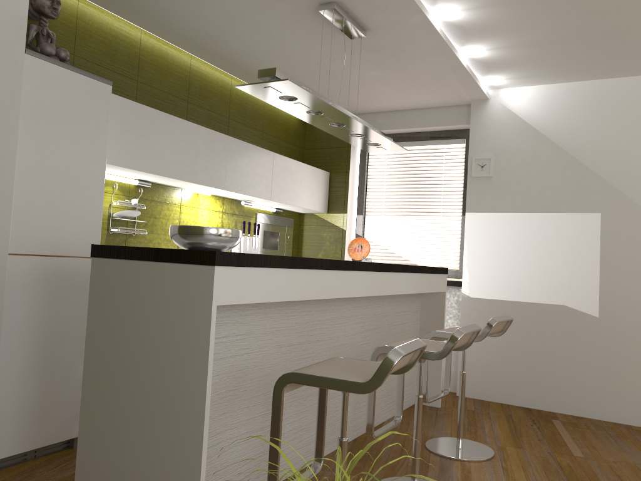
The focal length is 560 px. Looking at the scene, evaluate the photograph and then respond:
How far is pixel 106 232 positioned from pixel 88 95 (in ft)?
3.41

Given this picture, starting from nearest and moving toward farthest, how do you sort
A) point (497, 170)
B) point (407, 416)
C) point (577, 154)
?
point (407, 416) → point (577, 154) → point (497, 170)

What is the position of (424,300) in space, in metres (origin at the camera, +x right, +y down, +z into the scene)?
(0.86, 0.50, 4.61)

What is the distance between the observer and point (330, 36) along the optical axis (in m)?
3.81

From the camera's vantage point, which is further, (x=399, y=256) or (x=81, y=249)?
(x=399, y=256)

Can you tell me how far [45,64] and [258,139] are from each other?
2.57 m

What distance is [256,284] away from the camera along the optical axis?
2.21 meters

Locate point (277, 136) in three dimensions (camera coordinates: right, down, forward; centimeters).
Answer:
(-43, -104, 556)

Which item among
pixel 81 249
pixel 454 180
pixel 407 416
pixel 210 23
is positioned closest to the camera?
pixel 81 249

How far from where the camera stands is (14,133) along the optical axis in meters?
2.71

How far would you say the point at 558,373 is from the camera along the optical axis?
458 cm

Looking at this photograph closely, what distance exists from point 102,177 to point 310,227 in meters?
2.99

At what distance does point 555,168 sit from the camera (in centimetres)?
469

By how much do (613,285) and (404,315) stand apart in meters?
1.70

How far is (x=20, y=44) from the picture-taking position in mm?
2720

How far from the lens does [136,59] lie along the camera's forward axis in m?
3.95

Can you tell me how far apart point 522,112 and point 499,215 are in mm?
914

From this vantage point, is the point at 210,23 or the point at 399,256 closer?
the point at 210,23

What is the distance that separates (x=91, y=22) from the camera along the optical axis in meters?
3.61

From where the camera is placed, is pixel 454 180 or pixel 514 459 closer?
pixel 514 459

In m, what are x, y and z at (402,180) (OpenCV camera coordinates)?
(0.84, -0.61, 5.67)

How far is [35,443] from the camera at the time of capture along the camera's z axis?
9.39 ft

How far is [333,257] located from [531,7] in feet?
10.1
